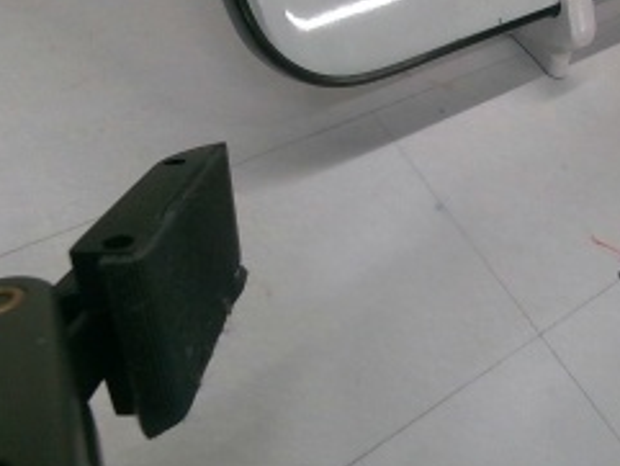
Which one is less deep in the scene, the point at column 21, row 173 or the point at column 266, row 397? The point at column 266, row 397.
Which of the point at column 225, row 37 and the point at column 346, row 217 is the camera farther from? The point at column 225, row 37.
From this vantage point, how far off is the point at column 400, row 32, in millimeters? About 164 mm.
